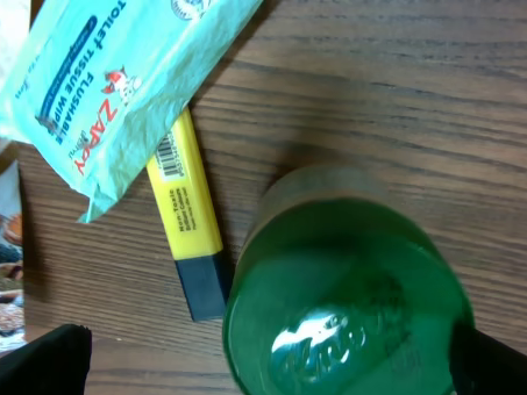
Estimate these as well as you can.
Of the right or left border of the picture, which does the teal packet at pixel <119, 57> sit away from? right
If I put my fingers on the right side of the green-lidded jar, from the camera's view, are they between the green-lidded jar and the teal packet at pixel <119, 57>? no
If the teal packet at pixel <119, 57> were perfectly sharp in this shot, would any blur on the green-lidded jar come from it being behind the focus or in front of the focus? in front of the focus
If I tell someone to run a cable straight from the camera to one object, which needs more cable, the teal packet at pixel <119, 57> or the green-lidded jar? the teal packet
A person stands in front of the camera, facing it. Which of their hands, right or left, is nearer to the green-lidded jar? left
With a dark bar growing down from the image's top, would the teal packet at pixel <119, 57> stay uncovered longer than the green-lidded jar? no
